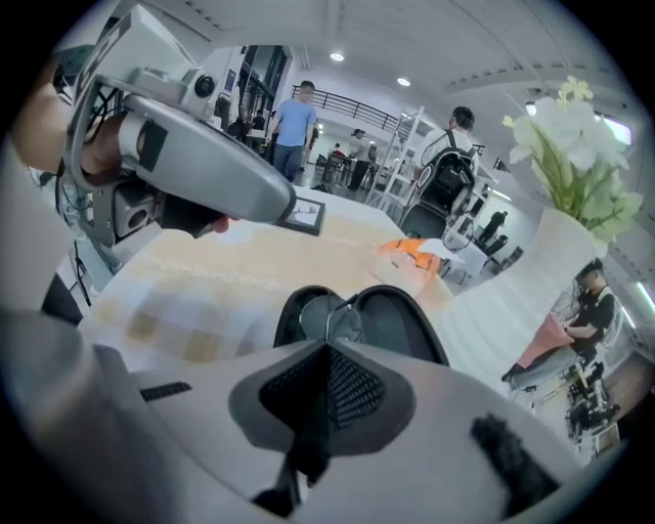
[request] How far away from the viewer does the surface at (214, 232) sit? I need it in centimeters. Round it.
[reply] 24 cm
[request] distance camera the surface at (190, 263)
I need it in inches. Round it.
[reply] 7 in
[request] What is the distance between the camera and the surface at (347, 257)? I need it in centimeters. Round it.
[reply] 30 cm
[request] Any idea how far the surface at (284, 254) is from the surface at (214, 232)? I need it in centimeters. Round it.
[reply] 14 cm
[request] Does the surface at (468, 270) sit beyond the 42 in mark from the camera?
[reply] Yes
